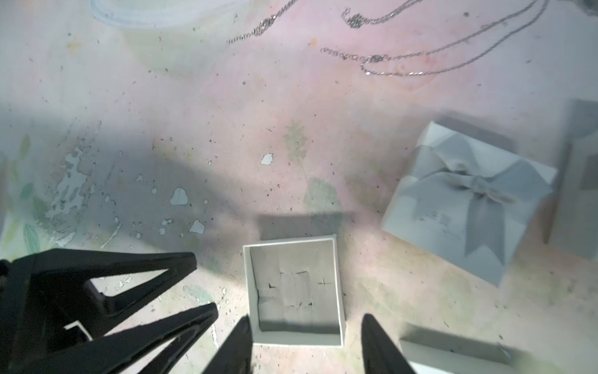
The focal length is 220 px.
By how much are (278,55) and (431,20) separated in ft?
0.43

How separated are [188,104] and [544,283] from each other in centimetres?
33.1

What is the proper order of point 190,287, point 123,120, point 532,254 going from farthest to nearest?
point 123,120 → point 190,287 → point 532,254

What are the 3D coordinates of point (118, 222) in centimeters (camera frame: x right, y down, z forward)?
(-19.9, 3.7, 24.8)

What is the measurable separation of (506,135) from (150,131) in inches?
12.83

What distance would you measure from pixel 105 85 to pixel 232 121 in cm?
17.3

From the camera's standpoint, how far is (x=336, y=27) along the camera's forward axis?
20.7 centimetres

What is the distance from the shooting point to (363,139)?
191mm

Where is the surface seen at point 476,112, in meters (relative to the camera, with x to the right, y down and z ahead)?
(0.137, -0.053, 0.173)

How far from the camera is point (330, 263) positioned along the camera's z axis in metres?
0.19

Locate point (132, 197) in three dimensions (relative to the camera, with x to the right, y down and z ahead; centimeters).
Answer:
(-18.2, 1.1, 24.6)

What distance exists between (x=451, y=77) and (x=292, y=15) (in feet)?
0.49

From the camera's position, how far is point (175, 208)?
0.756 ft

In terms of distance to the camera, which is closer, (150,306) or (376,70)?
(376,70)

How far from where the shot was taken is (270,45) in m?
0.22

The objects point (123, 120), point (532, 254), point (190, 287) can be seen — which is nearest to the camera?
point (532, 254)

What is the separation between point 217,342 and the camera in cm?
20.8

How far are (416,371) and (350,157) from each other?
15.1 cm

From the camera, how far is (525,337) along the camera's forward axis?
0.15 m

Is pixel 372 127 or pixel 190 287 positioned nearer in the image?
pixel 372 127

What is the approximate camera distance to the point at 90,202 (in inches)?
10.23

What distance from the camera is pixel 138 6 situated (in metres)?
0.26
